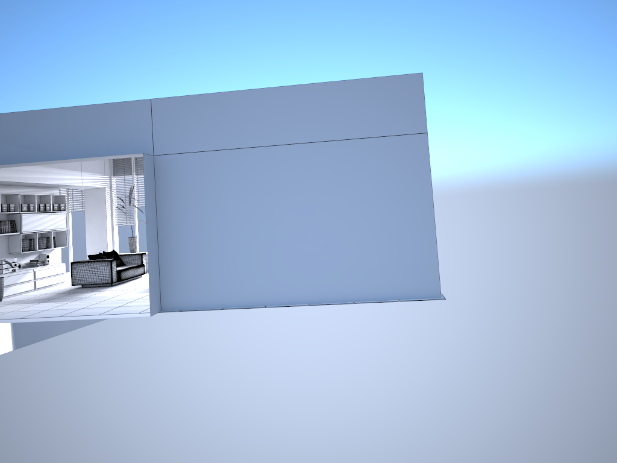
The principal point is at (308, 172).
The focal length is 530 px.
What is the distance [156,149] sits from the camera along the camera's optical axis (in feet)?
25.2

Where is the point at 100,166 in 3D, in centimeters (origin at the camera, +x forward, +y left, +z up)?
(1385, 543, 16)

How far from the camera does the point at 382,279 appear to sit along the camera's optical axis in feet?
23.6

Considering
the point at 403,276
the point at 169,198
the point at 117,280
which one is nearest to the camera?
the point at 403,276

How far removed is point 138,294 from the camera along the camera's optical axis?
938cm

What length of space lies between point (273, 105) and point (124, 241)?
18.3 metres

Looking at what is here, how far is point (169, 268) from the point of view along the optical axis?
7561 mm

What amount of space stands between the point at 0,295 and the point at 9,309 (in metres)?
1.15

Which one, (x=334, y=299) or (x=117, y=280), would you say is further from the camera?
(x=117, y=280)

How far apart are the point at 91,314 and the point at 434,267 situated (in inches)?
193

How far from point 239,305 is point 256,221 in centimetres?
119

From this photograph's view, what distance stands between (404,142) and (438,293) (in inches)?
81.8

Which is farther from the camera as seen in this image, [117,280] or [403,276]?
[117,280]

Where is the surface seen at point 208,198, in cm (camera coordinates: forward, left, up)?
(755, 142, -37)

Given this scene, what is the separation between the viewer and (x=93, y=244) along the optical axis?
1397 cm

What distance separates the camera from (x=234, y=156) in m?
7.54

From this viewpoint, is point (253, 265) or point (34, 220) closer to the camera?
point (253, 265)

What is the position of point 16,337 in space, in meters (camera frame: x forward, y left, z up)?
(17.78, 9.77, -5.54)

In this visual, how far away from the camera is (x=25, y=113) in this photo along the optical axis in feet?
26.2

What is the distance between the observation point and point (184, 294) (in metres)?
7.51

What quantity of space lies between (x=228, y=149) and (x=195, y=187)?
710 millimetres

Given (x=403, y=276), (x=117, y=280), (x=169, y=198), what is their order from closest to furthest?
(x=403, y=276), (x=169, y=198), (x=117, y=280)

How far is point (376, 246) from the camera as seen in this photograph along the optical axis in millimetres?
7216
